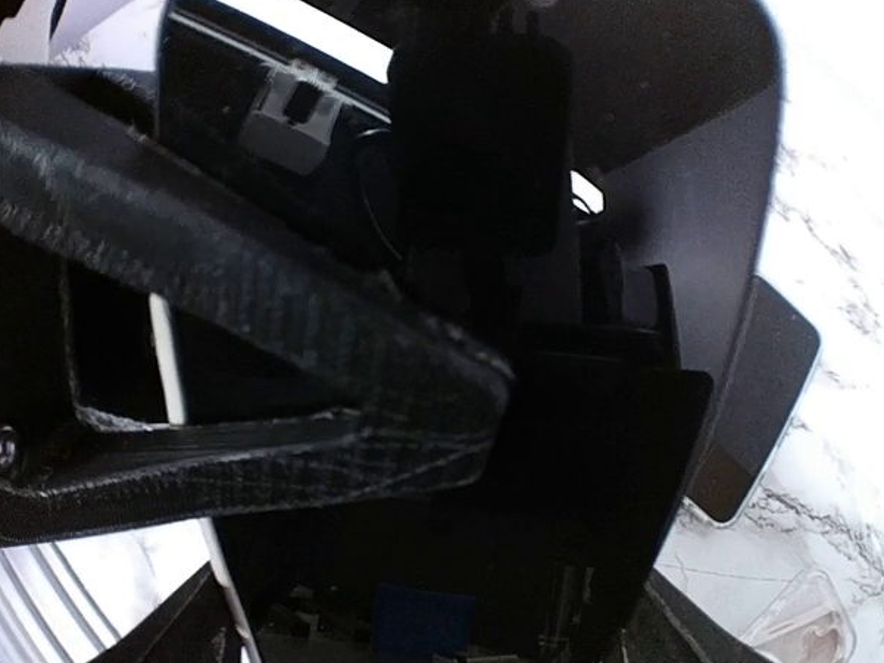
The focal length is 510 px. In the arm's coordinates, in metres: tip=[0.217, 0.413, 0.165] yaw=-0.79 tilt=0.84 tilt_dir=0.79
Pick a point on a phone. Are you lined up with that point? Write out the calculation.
Phone: at (778, 353)
Spot straight below the gripper: (421, 585)
Offset right in the image ≈ 0.216 m
Offset up in the image ≈ 0.092 m
Image right, in the arm's axes = (cos(yaw), sin(yaw)) = (cos(-0.79), sin(-0.79)) = (0.704, -0.710)
Image up, in the arm's axes = (-sin(yaw), cos(yaw)) = (0.710, 0.704)
Move = offset right * image right + offset up * image up = 0.216 * (0.704, -0.710) + 0.092 * (0.710, 0.704) = (0.217, -0.089) m
Goal = tip + move = (0.217, 0.413) + (0.217, -0.089) = (0.434, 0.324) m
Distance to move = sqrt(0.217^2 + (-0.089)^2) = 0.235 m
Lined up (within 0.02 m)? 0.235 >= 0.02, so no
